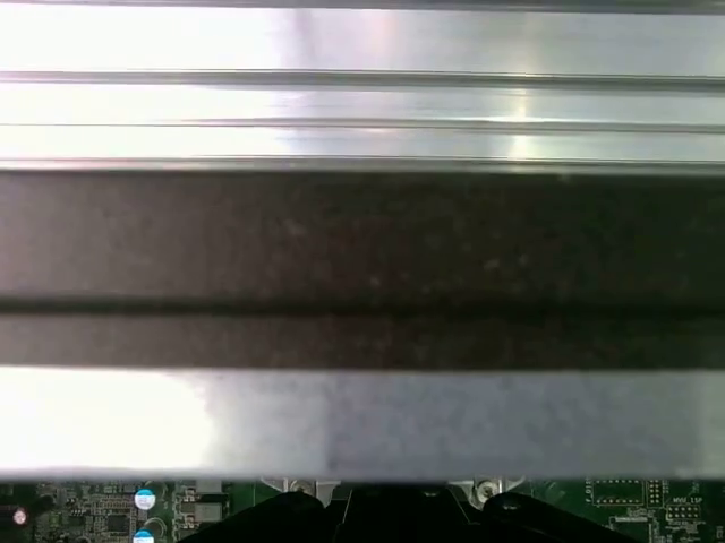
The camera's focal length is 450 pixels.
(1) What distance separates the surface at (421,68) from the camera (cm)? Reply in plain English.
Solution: From the viewpoint of this photo, the surface at (421,68) is 19.8 centimeters away.
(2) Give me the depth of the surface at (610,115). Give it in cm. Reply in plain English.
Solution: The camera sees the surface at (610,115) at a depth of 19.9 centimeters.
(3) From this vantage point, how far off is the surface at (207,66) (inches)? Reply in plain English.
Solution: From the lens, the surface at (207,66) is about 7.7 inches away.
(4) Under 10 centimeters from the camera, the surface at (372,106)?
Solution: no
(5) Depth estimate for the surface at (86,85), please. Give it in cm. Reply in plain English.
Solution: Relative to the camera, the surface at (86,85) sits at a depth of 19.5 centimeters.
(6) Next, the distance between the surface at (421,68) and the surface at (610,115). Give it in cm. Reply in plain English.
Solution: The distance from the surface at (421,68) to the surface at (610,115) is 8.7 centimeters.
